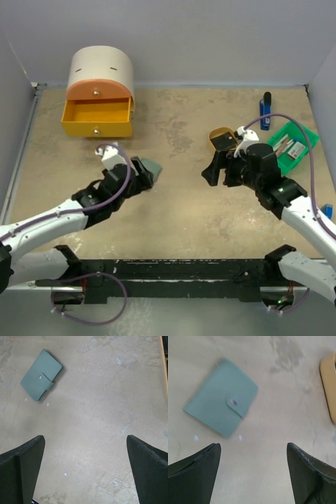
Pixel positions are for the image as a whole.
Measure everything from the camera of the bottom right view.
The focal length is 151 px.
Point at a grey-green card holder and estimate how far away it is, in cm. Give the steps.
Location: (220, 400)
Edges: (202, 382), (246, 414)
Span in the image = sqrt((246 - 202)**2 + (414 - 382)**2) = 54 px
Real span ~ 8.3 cm
Distance = focal length * real span / span in the image = 151 * 8.3 / 54 = 23.2 cm
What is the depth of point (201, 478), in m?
0.099
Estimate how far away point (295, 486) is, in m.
0.112
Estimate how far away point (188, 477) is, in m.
0.081
